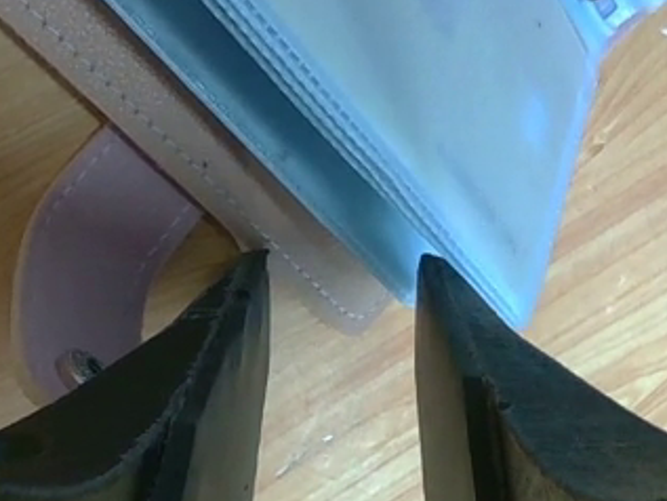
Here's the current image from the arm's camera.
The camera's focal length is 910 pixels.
Of pixel 489,291 and pixel 617,131, the more remote from the camera is pixel 617,131.
Between pixel 489,291 and pixel 636,171, the distance is 61 mm.
The z-distance from the camera to pixel 491,78 is 148 mm.
Pixel 636,171 appears at a camera distance of 194 mm.
Pixel 28,302 is at a depth of 135 mm.
